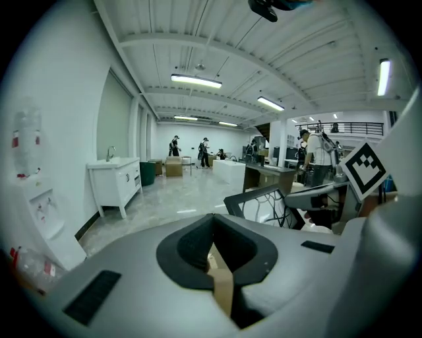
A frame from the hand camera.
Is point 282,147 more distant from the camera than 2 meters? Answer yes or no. Yes.
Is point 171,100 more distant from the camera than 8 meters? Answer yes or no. No.
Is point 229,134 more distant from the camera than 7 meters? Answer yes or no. No.
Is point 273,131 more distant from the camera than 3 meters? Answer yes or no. Yes.
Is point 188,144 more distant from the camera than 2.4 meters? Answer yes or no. Yes.
